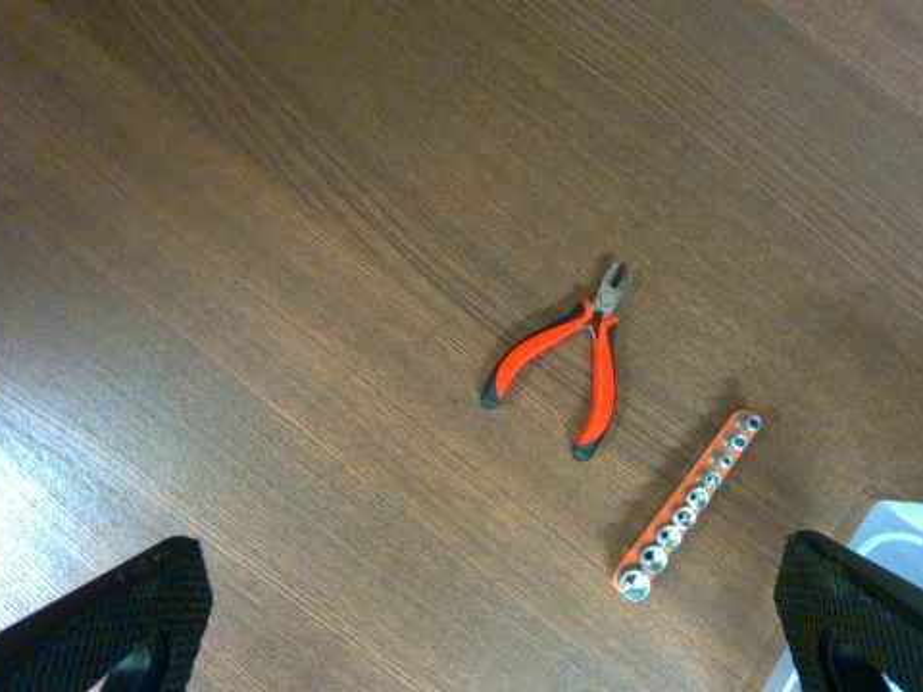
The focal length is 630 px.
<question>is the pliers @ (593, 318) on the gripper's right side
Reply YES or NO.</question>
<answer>YES</answer>
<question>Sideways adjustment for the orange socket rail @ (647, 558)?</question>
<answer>right: 7.9 cm</answer>
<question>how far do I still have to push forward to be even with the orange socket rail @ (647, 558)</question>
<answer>about 17.9 cm</answer>
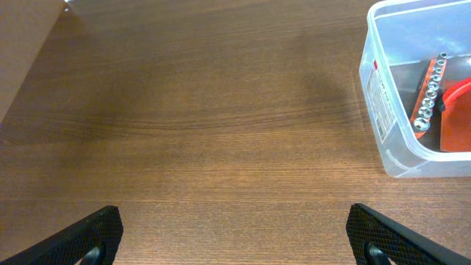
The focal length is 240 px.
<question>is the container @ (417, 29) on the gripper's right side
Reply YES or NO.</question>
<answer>YES</answer>
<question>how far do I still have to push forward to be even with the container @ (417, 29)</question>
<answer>about 23.5 cm</answer>
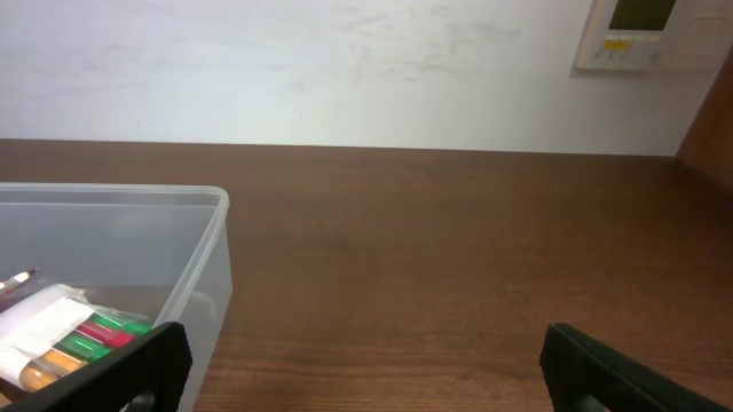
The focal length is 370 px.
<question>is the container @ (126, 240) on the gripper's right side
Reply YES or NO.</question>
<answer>NO</answer>
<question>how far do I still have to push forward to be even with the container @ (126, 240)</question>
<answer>about 19.5 cm</answer>
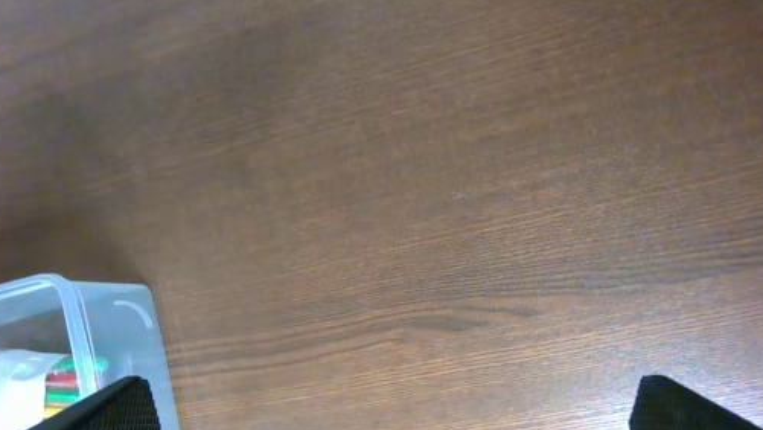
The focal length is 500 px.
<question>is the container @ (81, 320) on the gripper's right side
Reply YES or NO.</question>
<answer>NO</answer>
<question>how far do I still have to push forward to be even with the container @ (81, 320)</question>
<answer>about 18.0 cm</answer>
